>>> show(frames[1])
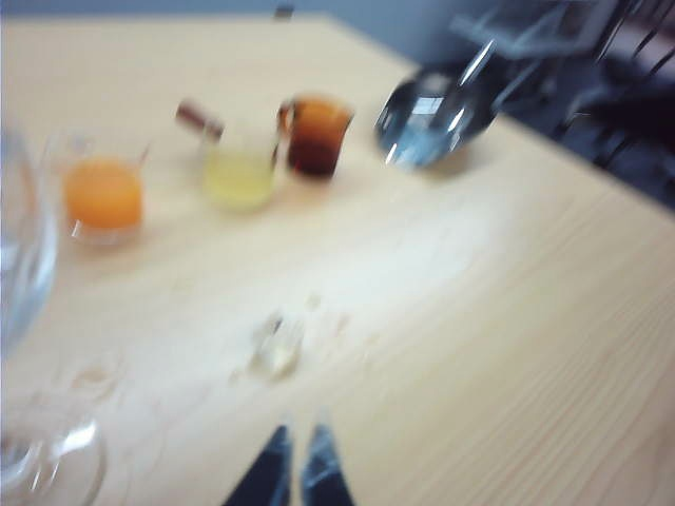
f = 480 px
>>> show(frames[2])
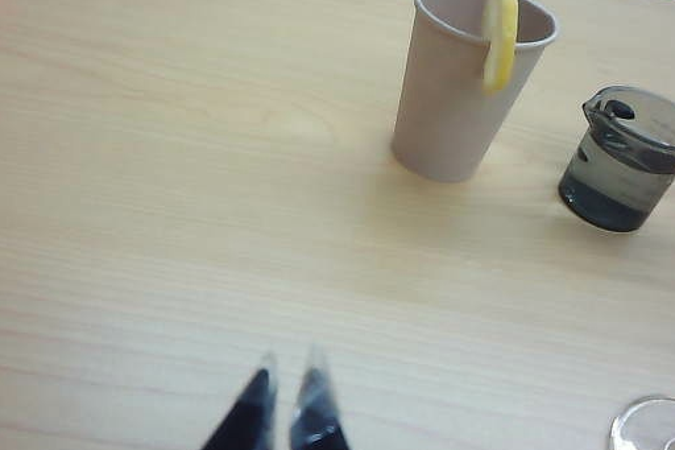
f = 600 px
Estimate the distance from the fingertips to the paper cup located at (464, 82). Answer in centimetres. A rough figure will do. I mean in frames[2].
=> Distance is 21cm.
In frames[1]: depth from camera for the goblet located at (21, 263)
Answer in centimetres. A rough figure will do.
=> Roughly 12cm.
